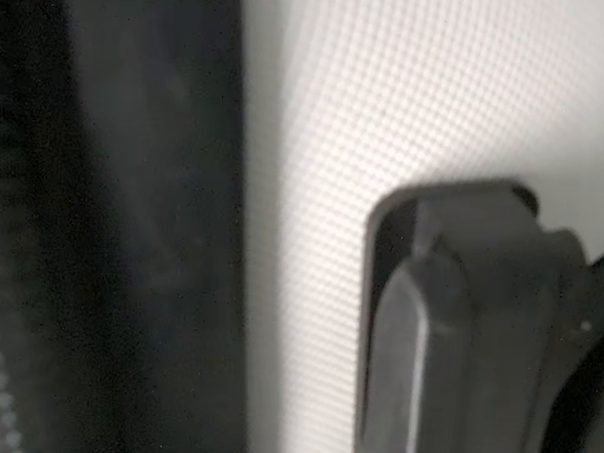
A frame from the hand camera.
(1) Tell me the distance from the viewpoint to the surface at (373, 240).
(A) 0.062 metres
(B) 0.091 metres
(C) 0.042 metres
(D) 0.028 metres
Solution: A
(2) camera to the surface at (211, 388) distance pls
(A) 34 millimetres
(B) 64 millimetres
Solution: B
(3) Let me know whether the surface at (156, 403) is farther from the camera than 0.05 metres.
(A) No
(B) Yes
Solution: B
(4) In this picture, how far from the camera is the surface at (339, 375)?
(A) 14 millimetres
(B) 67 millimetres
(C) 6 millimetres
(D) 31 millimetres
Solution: B
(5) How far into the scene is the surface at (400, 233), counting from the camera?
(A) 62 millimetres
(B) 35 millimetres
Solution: A
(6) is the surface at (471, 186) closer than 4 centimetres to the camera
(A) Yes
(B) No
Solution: B
